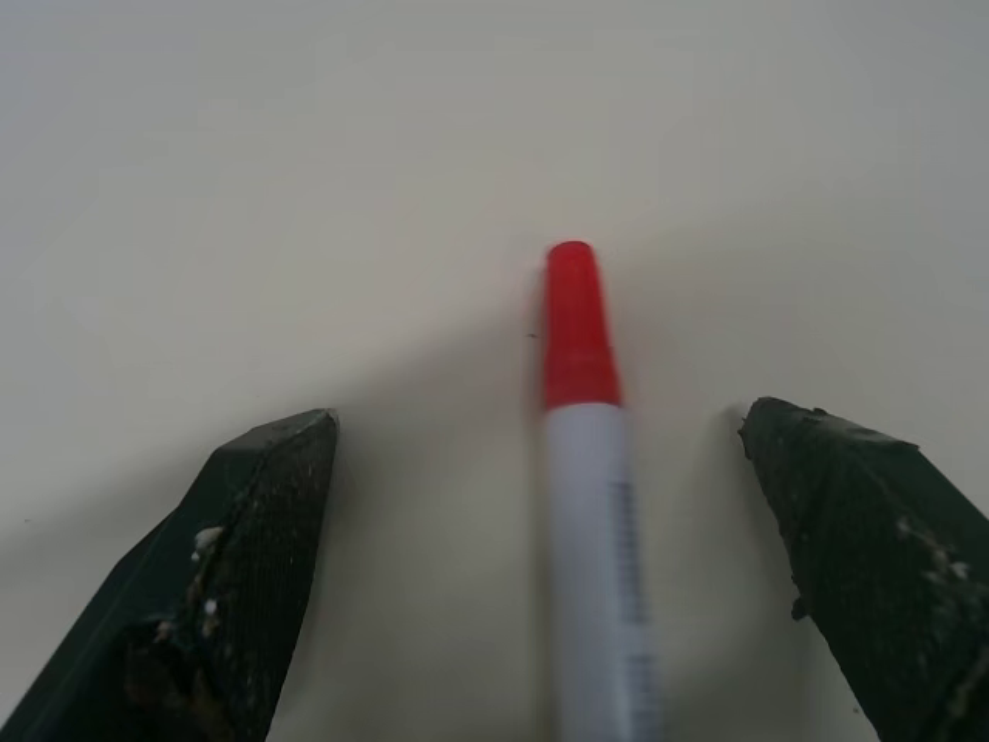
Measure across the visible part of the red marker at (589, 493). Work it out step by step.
Physical span ≈ 1.3 cm
Edge pixels: (550, 496), (630, 490)
Span in pixels = √((630 − 550)² + (496 − 490)²) = 80 px
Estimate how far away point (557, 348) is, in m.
0.11
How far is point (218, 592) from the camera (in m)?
0.06
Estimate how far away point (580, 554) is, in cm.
9.4
